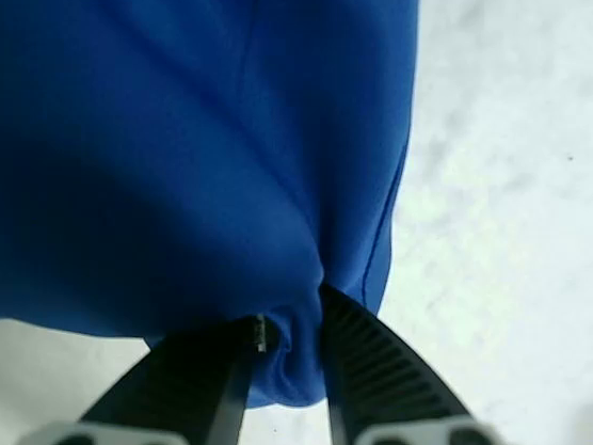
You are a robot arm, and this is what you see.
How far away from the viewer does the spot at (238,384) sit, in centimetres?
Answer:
10.3 cm
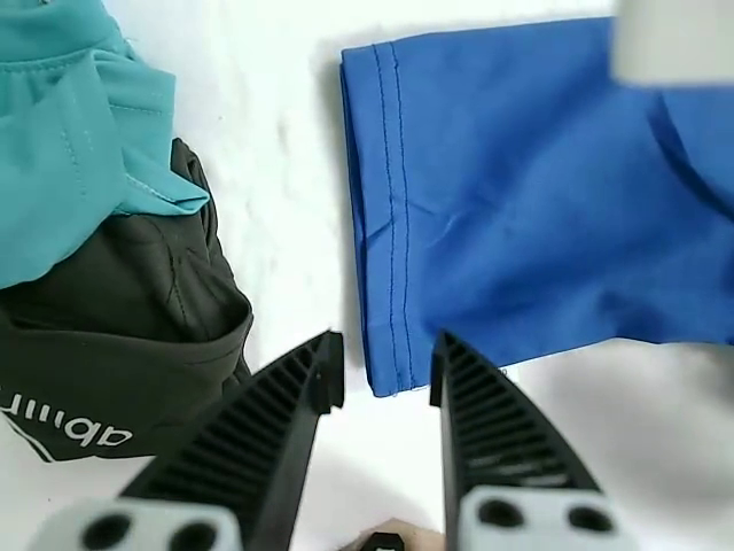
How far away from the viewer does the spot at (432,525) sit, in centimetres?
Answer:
28.3 cm
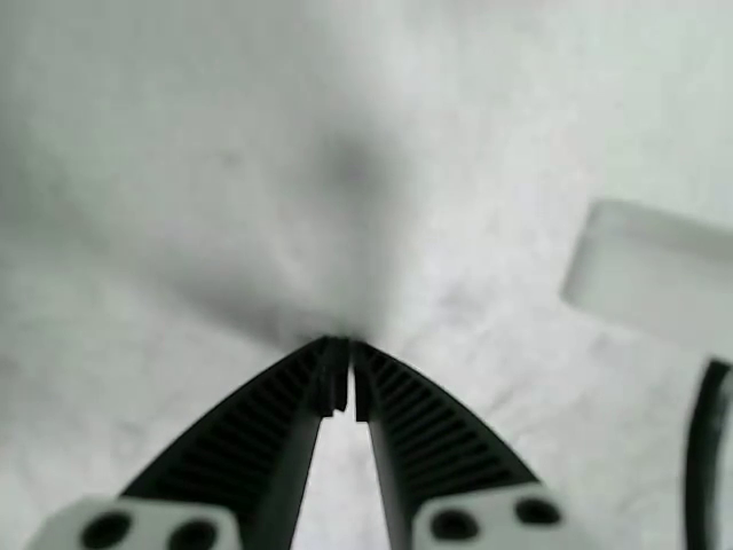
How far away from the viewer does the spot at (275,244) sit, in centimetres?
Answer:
16.2 cm
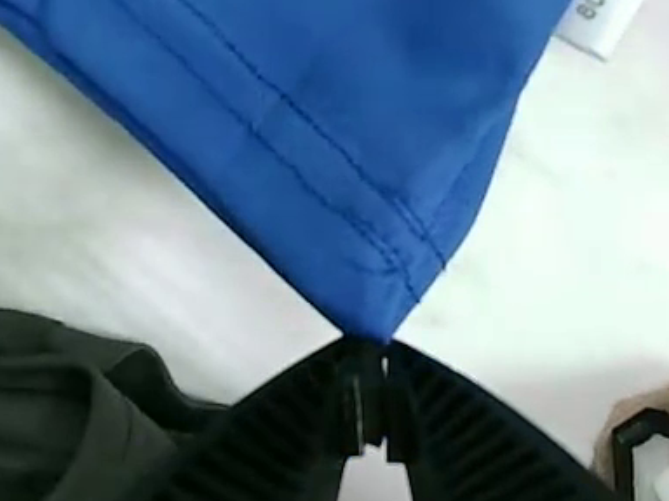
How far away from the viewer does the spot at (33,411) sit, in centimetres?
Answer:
18.4 cm
